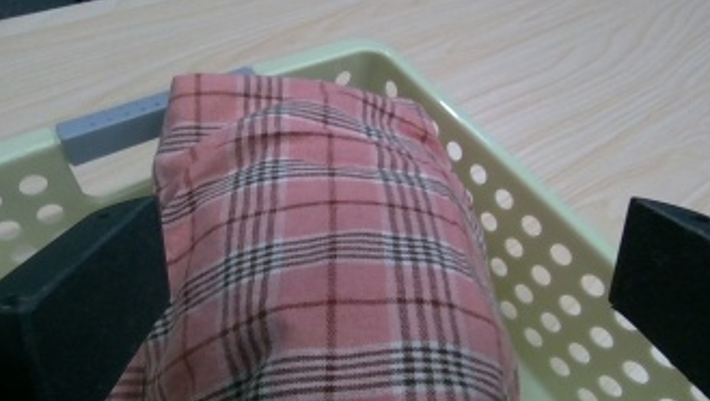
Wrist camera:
Compute the depth of the spot at pixel (370, 335) in camera coordinates.

About 10.5 cm from the camera.

What's the depth of the spot at pixel (180, 264) in this frame?

Maybe 13.5 cm.

depth from camera for the spot at pixel (536, 149)

It's 31.5 cm away.

What depth would a depth sensor at the camera report for the spot at pixel (551, 307)?

Around 19.0 cm.

